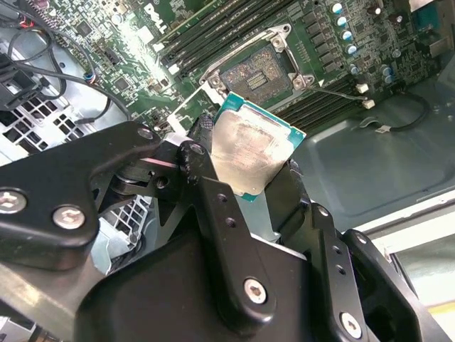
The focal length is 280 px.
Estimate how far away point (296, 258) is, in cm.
8.9
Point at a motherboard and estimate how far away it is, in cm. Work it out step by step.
Location: (160, 53)
Endpoints: (96, 66), (439, 66)
Size in the image = 439 − 96 = 343 px
Physical size ≈ 34.4 cm
Depth = focal length × physical size / size in the image = 280 × 34.4 / 343 = 28.1 cm
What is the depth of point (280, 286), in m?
0.076
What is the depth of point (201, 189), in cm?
8.7
